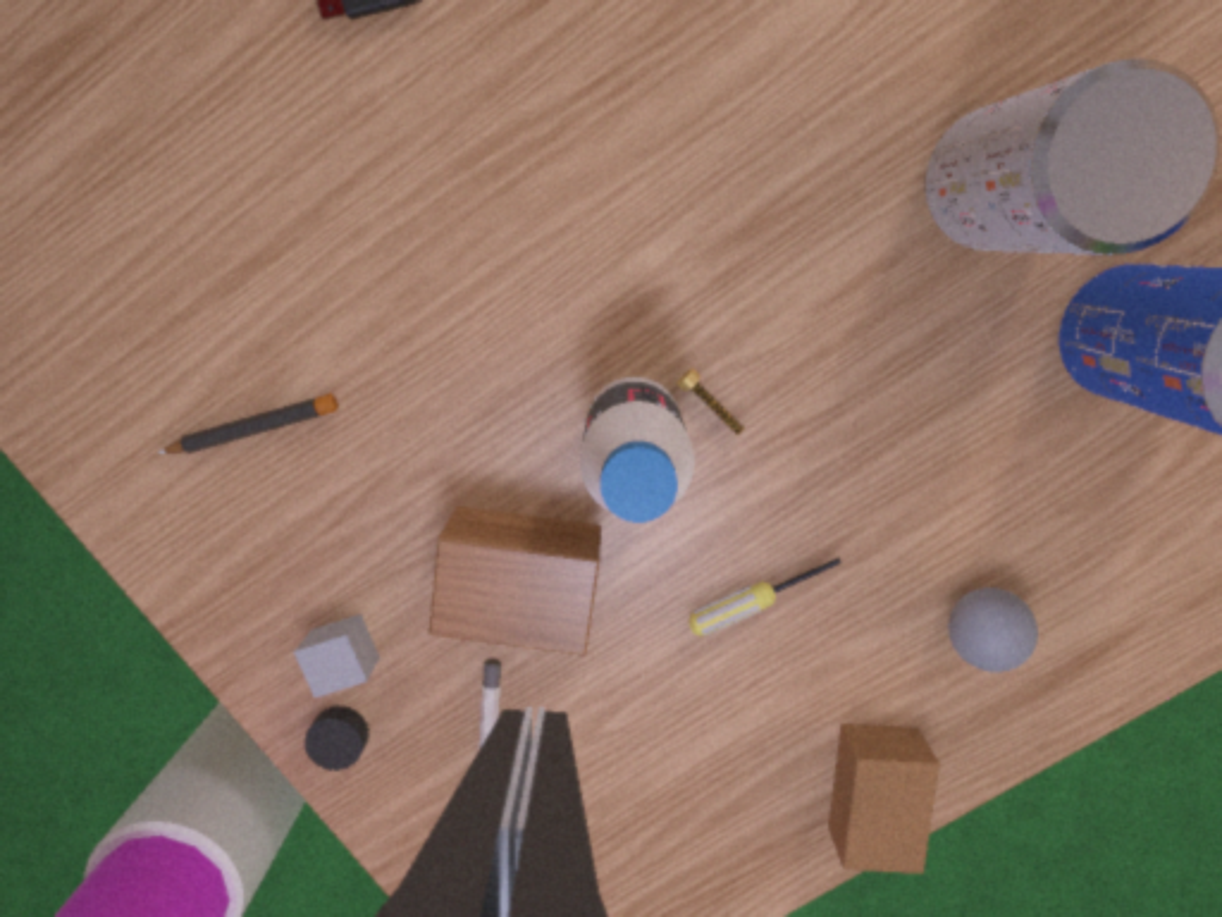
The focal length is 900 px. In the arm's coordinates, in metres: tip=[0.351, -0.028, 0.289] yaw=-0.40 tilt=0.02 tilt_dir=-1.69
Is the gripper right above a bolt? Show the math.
Bolt: at (710, 399)
Going straight down, the gripper lands at: (594, 380)
Error right in the image ≈ 0.058 m
Error up in the image ≈ -0.007 m
Image right, in the arm's axes = (cos(yaw), sin(yaw)) = (cos(-0.40), sin(-0.40)) = (0.921, -0.389)
Image up, in the arm's axes = (-sin(yaw), cos(yaw)) = (0.389, 0.921)
Move = error right * image right + error up * image up = 0.058 * (0.921, -0.389) + (-0.007) * (0.389, 0.921) = (0.051, -0.029) m
New position = tip + move = (0.351, -0.028) + (0.051, -0.029) = (0.402, -0.057) m
Distance to move = sqrt(0.051^2 + (-0.029)^2) = 0.059 m
Lined up (within 0.02 m)? 0.059 >= 0.02, so no
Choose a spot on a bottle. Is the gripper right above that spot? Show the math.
Bottle: at (636, 450)
Going straight down, the gripper lands at: (594, 380)
Error right in the image ≈ 0.020 m
Error up in the image ≈ -0.008 m
Image right, in the arm's axes = (cos(yaw), sin(yaw)) = (cos(-0.40), sin(-0.40)) = (0.921, -0.389)
Image up, in the arm's axes = (-sin(yaw), cos(yaw)) = (0.389, 0.921)
Move = error right * image right + error up * image up = 0.020 * (0.921, -0.389) + (-0.008) * (0.389, 0.921) = (0.015, -0.015) m
New position = tip + move = (0.351, -0.028) + (0.015, -0.015) = (0.366, -0.043) m
Distance to move = sqrt(0.015^2 + (-0.015)^2) = 0.021 m
Lined up (within 0.02 m)? 0.021 >= 0.02, so no
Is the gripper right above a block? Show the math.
Block: at (516, 581)
Going straight down, the gripper lands at: (594, 380)
Error right in the image ≈ -0.032 m
Error up in the image ≈ -0.088 m
Image right, in the arm's axes = (cos(yaw), sin(yaw)) = (cos(-0.40), sin(-0.40)) = (0.921, -0.389)
Image up, in the arm's axes = (-sin(yaw), cos(yaw)) = (0.389, 0.921)
Move = error right * image right + error up * image up = -0.032 * (0.921, -0.389) + (-0.088) * (0.389, 0.921) = (-0.064, -0.069) m
New position = tip + move = (0.351, -0.028) + (-0.064, -0.069) = (0.287, -0.097) m
Distance to move = sqrt((-0.064)^2 + (-0.069)^2) = 0.094 m
Lined up (within 0.02 m)? 0.094 >= 0.02, so no
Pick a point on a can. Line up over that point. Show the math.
Can: at (1079, 163)
Going straight down, the gripper lands at: (594, 380)
Error right in the image ≈ 0.170 m
Error up in the image ≈ 0.101 m
Image right, in the arm's axes = (cos(yaw), sin(yaw)) = (cos(-0.40), sin(-0.40)) = (0.921, -0.389)
Image up, in the arm's axes = (-sin(yaw), cos(yaw)) = (0.389, 0.921)
Move = error right * image right + error up * image up = 0.170 * (0.921, -0.389) + 0.101 * (0.389, 0.921) = (0.196, 0.027) m
New position = tip + move = (0.351, -0.028) + (0.196, 0.027) = (0.547, -0.001) m
Distance to move = sqrt(0.196^2 + 0.027^2) = 0.198 m
Lined up before the move (within 0.02 m)? 0.198 >= 0.02, so no
